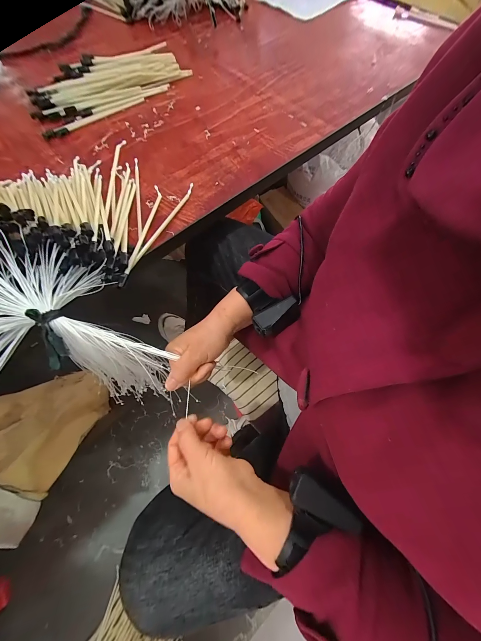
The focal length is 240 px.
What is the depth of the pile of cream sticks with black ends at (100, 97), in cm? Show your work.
Edges: (31, 114), (173, 54)
Actual span: about 34.1 cm
Apparent span = sqrt((173 - 31)^2 + (114 - 54)^2) = 154 px
Depth = focal length * actual span / apparent span = 240 * 34.1 / 154 = 53.1 cm
